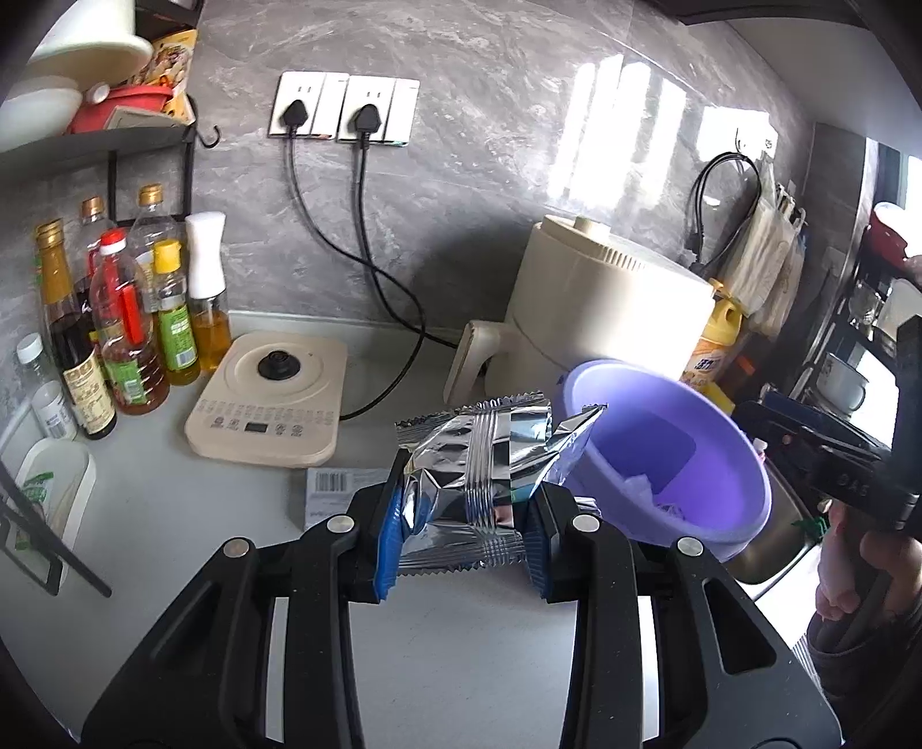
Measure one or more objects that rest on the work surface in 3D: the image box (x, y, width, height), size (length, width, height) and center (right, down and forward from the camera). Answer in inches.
1. beige electric kettle base: [185, 331, 162, 137], [8.3, 6.6, 1.6], [-8.5, 0.8, 14.6] in

